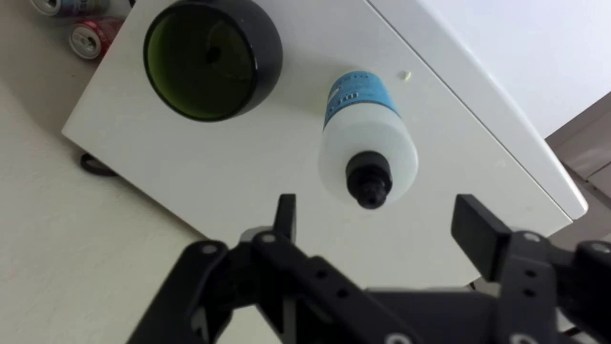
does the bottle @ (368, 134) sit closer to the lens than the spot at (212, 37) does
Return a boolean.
true
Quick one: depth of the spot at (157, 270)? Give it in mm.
406 mm
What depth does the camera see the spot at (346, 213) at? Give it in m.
0.445 m
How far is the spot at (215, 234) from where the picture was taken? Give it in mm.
477 mm
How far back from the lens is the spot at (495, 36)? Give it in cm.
61.3 cm
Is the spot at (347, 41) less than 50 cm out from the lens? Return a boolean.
true
